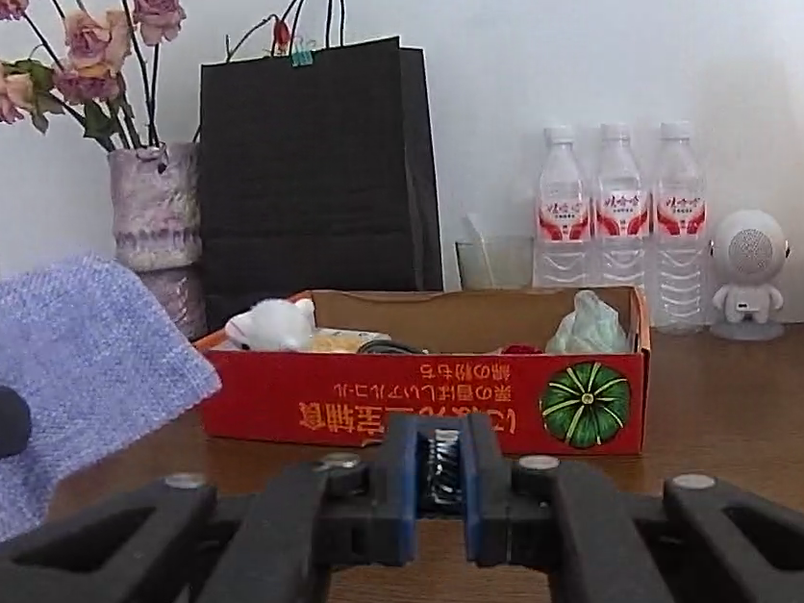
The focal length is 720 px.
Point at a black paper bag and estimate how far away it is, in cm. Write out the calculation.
Pixel: (319, 155)
Opposite edges: (199, 193), (434, 169)
Size in the image = √((434 − 199)² + (193 − 169)²) = 236 px
Physical size ≈ 26.4 cm
Distance from the camera = focal length × physical size / size in the image = 720 × 26.4 / 236 = 80.5 cm
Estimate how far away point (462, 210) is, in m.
0.814
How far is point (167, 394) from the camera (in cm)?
19.3
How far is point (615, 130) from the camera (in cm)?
73.0
